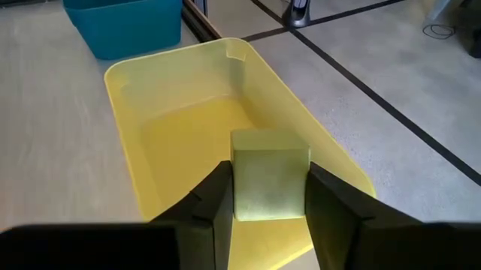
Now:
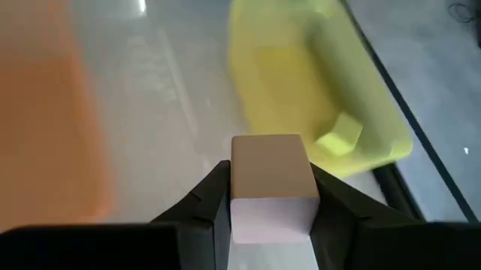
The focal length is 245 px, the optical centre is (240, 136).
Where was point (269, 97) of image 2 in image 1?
[195, 163]
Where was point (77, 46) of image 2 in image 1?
out of view
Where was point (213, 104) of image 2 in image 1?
[123, 188]
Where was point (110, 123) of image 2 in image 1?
out of view
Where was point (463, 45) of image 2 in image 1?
[453, 58]
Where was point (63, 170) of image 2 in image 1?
out of view
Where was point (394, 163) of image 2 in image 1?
hidden
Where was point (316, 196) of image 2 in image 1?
on the gripper
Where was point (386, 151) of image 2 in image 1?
hidden
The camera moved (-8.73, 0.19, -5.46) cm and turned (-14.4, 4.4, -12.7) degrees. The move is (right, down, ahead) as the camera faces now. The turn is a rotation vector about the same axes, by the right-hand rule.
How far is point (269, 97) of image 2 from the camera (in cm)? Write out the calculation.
Same point in image 1: (195, 163)
Lens distortion: small
With the camera's turn undone = (195, 163) rotated by (14.4, -4.4, 12.7) degrees = (177, 88)
Shift in x = 177 − 269 = -92 px
Pixels from centre = 177 − 240 = -63 px
Depth = (focal length × move right − pixels from centre × move ahead) ÷ shift = (245 × (-8.73) − (-63) × (-5.46)) ÷ (-92) = (-2138.85 − 343.98) ÷ (-92) = -2482.83 ÷ (-92) = 27.0 cm
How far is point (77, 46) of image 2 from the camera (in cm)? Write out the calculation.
Same point in image 1: out of view, so can't triangulate
Depth ≈ 24.0 cm
